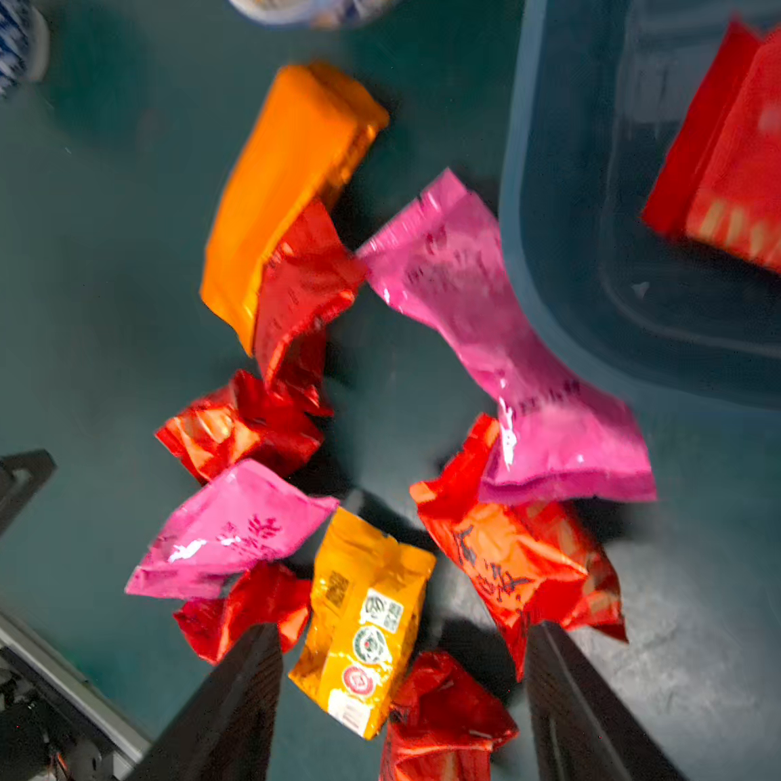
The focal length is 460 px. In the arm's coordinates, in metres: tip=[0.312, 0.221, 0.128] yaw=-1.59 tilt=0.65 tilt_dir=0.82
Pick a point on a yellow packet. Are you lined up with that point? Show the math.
Yellow packet: pixel (372, 574)
Going straight down, the gripper lands at: (493, 541)
Offset right in the image ~ -0.058 m
Offset up in the image ~ -0.027 m
Image right, in the arm's axes = (cos(yaw), sin(yaw)) = (cos(-1.59), sin(-1.59)) = (-0.019, -1.000)
Image up, in the arm's axes = (-sin(yaw), cos(yaw)) = (1.000, -0.019)
Move = offset right * image right + offset up * image up = -0.058 * (-0.019, -1.000) + (-0.027) * (1.000, -0.019) = (-0.026, 0.059) m
Target = tip + move = (0.312, 0.221) + (-0.026, 0.059) = (0.286, 0.280) m
Length of the move = sqrt((-0.026)**2 + 0.059**2) = 0.064 m
Lined up (within 0.02 m)? 0.064 >= 0.02, so no
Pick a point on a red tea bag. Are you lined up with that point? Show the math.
Red tea bag: pixel (313, 278)
Going straight down, the gripper lands at: (493, 541)
Offset right in the image ~ -0.077 m
Offset up in the image ~ 0.096 m
Image right, in the arm's axes = (cos(yaw), sin(yaw)) = (cos(-1.59), sin(-1.59)) = (-0.019, -1.000)
Image up, in the arm's axes = (-sin(yaw), cos(yaw)) = (1.000, -0.019)
Move = offset right * image right + offset up * image up = -0.077 * (-0.019, -1.000) + 0.096 * (1.000, -0.019) = (0.097, 0.075) m
Target = tip + move = (0.312, 0.221) + (0.097, 0.075) = (0.409, 0.296) m
Length of the move = sqrt(0.097**2 + 0.075**2) = 0.123 m
Lined up (within 0.02 m)? 0.123 >= 0.02, so no
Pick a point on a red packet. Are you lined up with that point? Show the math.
Red packet: pixel (453, 723)
Going straight down, the gripper lands at: (493, 541)
Offset right in the image ~ -0.018 m
Offset up in the image ~ -0.075 m
Image right, in the arm's axes = (cos(yaw), sin(yaw)) = (cos(-1.59), sin(-1.59)) = (-0.019, -1.000)
Image up, in the arm's axes = (-sin(yaw), cos(yaw)) = (1.000, -0.019)
Move = offset right * image right + offset up * image up = -0.018 * (-0.019, -1.000) + (-0.075) * (1.000, -0.019) = (-0.075, 0.019) m
Target = tip + move = (0.312, 0.221) + (-0.075, 0.019) = (0.237, 0.240) m
Length of the move = sqrt((-0.075)**2 + 0.019**2) = 0.077 m
Lined up (within 0.02 m)? 0.077 >= 0.02, so no
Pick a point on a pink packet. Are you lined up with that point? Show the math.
Pink packet: pixel (571, 450)
Going straight down, the gripper lands at: (493, 541)
Offset right in the image ~ 0.026 m
Offset up in the image ~ 0.035 m
Image right, in the arm's axes = (cos(yaw), sin(yaw)) = (cos(-1.59), sin(-1.59)) = (-0.019, -1.000)
Image up, in the arm's axes = (-sin(yaw), cos(yaw)) = (1.000, -0.019)
Move = offset right * image right + offset up * image up = 0.026 * (-0.019, -1.000) + 0.035 * (1.000, -0.019) = (0.035, -0.027) m
Target = tip + move = (0.312, 0.221) + (0.035, -0.027) = (0.347, 0.194) m
Length of the move = sqrt(0.035**2 + (-0.027)**2) = 0.044 m
Lined up (within 0.02 m)? 0.044 >= 0.02, so no
